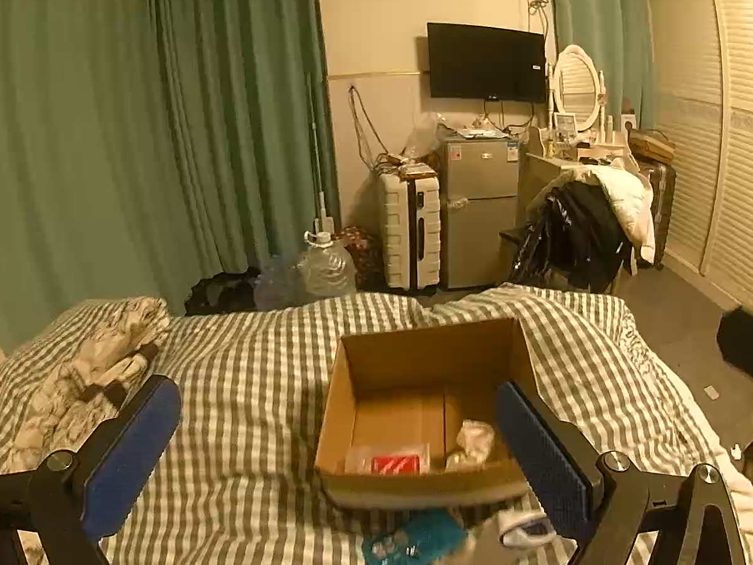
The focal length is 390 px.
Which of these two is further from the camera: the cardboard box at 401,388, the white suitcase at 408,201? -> In terms of distance to the camera, between the cardboard box at 401,388 and the white suitcase at 408,201 the larger belongs to the white suitcase.
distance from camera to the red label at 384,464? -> The estimated depth of the red label at 384,464 from the camera is 35.8 cm.
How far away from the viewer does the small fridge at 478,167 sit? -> The estimated depth of the small fridge at 478,167 from the camera is 179.5 cm.
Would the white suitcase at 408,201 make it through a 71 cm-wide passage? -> yep
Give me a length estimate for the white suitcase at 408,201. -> The longest visible dimension of the white suitcase at 408,201 is 63.1 cm.
